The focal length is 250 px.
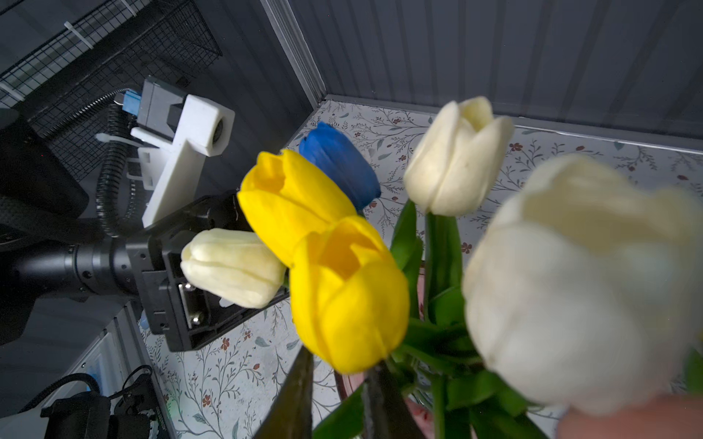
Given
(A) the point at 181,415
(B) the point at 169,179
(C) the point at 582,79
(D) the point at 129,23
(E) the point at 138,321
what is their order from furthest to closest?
(E) the point at 138,321 → (D) the point at 129,23 → (A) the point at 181,415 → (C) the point at 582,79 → (B) the point at 169,179

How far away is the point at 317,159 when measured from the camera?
0.353ft

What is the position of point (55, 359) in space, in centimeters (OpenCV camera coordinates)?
(-62.4, 29.5, 53.8)

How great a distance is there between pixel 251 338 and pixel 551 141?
570 mm

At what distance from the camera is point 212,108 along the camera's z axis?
0.495 feet

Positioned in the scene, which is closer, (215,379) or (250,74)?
(215,379)

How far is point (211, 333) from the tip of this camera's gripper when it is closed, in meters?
0.096

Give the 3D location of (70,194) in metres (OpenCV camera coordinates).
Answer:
(-0.174, -0.013, 0.159)

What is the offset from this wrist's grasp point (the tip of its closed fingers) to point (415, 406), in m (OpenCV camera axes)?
(0.038, 0.042, 0.033)

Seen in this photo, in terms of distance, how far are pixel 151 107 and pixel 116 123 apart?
0.037 meters

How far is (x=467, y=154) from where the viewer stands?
0.087 m

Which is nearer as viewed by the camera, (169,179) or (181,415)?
(169,179)

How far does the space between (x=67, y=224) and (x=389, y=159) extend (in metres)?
0.456

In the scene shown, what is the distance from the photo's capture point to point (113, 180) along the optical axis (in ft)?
0.525

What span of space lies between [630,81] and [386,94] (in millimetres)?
401

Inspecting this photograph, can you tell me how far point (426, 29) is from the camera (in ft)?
1.408

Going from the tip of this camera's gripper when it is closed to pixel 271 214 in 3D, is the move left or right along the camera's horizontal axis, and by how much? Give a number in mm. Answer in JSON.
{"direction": "left", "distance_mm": 24}

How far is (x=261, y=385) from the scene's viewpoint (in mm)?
375

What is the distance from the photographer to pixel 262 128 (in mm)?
678

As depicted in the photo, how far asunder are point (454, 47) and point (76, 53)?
0.630 m

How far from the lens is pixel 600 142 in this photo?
35.1 cm

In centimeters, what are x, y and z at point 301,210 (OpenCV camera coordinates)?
(-1.3, -0.1, 8.2)

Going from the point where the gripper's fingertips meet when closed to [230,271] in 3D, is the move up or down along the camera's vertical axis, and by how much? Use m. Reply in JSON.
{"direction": "up", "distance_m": 0.028}

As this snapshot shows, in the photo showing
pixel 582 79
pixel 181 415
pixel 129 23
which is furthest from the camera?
pixel 129 23

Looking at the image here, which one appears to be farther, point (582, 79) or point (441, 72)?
point (441, 72)

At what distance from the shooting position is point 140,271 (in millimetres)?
136
